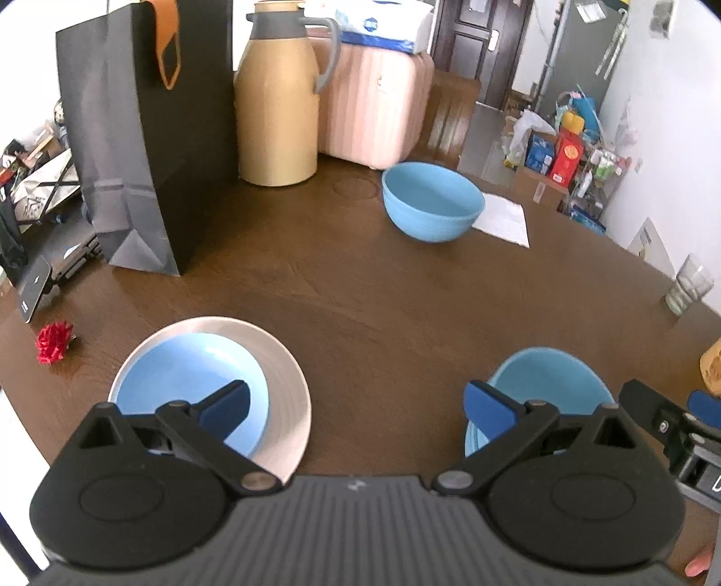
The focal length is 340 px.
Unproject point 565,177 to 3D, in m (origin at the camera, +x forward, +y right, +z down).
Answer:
(1.607, 1.218, -0.719)

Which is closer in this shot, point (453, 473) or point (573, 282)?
point (453, 473)

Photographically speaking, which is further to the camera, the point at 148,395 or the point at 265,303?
the point at 265,303

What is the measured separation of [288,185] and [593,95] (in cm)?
307.1

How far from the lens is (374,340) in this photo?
368 millimetres

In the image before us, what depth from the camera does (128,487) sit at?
0.153ft

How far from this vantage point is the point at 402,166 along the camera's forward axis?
49.6cm

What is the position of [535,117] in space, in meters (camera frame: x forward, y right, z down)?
(1.817, 1.206, -1.242)

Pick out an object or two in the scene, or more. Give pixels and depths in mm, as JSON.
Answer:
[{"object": "round dark wooden table", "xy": [360, 293], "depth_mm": 410}]

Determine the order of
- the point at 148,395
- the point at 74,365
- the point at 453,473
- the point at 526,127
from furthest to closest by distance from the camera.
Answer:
the point at 526,127
the point at 74,365
the point at 148,395
the point at 453,473

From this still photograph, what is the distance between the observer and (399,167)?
1.617 feet

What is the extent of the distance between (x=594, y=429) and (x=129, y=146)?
399mm

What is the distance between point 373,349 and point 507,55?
496.2 cm

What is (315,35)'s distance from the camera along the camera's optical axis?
45.5 centimetres

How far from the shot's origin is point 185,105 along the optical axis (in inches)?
11.98

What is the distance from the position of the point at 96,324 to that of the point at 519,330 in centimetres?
54.6

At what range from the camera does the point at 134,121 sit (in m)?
0.233

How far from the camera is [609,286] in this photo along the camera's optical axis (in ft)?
1.591
